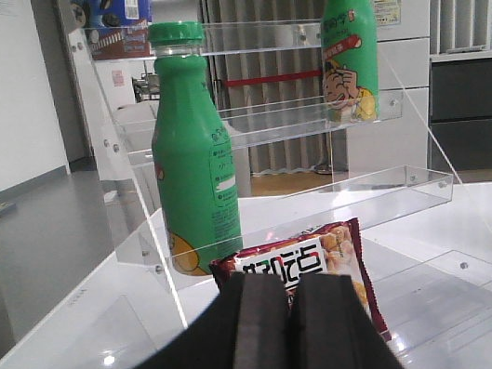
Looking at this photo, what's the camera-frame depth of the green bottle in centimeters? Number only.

36

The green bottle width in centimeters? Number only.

6

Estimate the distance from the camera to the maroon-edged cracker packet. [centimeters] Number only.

39

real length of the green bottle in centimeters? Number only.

20

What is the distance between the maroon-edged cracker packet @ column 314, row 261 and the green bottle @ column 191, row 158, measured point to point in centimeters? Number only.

13

